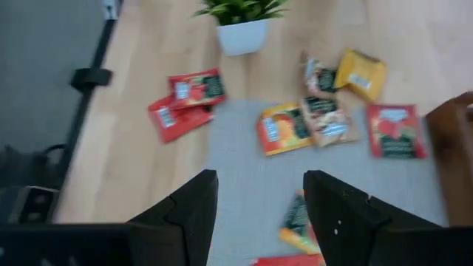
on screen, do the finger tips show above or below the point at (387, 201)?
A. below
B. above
B
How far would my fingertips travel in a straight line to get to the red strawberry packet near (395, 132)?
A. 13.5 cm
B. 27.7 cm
B
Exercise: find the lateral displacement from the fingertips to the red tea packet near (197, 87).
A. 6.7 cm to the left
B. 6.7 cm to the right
A
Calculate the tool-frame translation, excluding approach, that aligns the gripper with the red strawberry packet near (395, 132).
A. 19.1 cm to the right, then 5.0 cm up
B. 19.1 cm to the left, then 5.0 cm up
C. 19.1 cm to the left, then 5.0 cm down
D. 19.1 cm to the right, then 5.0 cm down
D
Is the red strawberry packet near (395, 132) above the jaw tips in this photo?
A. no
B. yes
B
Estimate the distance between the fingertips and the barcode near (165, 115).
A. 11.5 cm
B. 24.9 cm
B
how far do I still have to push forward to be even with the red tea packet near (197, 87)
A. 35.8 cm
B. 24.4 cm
B
